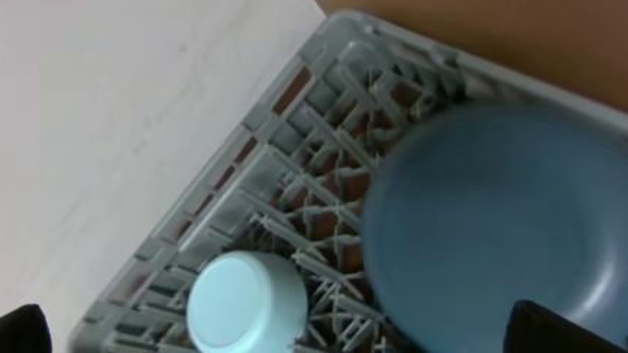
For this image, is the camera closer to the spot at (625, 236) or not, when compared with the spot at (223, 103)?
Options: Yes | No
Yes
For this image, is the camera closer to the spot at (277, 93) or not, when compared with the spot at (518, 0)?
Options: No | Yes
No
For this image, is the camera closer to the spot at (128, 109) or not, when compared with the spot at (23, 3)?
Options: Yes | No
No
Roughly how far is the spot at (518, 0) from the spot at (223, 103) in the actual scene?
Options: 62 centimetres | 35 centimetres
35 centimetres
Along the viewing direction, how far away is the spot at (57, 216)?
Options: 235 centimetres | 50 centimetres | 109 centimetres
50 centimetres
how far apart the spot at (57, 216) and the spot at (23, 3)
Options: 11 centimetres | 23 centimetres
23 centimetres
